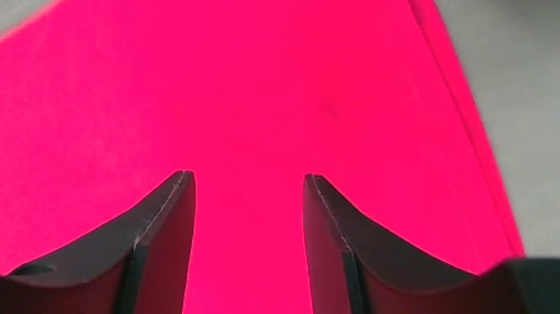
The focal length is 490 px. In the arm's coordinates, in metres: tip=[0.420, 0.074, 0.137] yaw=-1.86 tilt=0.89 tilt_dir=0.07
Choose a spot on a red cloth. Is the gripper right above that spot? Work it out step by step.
Red cloth: pixel (266, 47)
Spot straight below the gripper: (339, 150)
Error right in the picture ≈ -0.041 m
Error up in the picture ≈ 0.054 m
Picture right, in the arm's axes = (cos(yaw), sin(yaw)) = (cos(-1.86), sin(-1.86)) = (-0.285, -0.958)
Picture up, in the arm's axes = (-sin(yaw), cos(yaw)) = (0.958, -0.285)
Move = error right · picture right + error up · picture up = -0.041 · (-0.285, -0.958) + 0.054 · (0.958, -0.285) = (0.063, 0.024) m
Goal = tip + move = (0.420, 0.074) + (0.063, 0.024) = (0.483, 0.098) m
Length of the move = √(0.063² + 0.024²) = 0.067 m
Lined up (within 0.02 m)? 0.067 ≥ 0.02, so no
